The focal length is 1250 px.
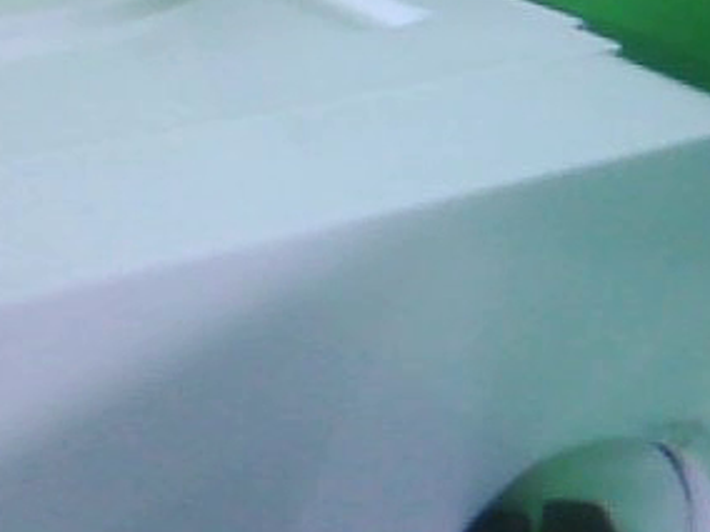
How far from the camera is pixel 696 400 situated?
0.120m

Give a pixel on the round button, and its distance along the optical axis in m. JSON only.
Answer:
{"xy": [673, 515], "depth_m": 0.123}

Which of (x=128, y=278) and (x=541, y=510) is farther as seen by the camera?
(x=541, y=510)

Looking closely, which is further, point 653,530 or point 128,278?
point 653,530

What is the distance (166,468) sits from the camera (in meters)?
0.098

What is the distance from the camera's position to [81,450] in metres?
0.096

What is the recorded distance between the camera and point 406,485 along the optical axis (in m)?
0.108

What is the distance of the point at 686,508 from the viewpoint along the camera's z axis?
0.406 feet

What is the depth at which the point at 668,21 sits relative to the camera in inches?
6.07

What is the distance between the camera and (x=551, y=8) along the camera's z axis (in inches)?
6.65

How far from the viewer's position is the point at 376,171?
11.0 centimetres

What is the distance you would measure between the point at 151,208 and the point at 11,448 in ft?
0.074

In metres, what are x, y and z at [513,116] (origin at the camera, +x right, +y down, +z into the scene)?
(0.016, -0.015, 0.122)

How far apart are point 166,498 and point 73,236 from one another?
2.2 cm

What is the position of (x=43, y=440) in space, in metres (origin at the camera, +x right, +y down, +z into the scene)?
(-0.022, 0.013, 0.094)

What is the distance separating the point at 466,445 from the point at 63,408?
35 millimetres
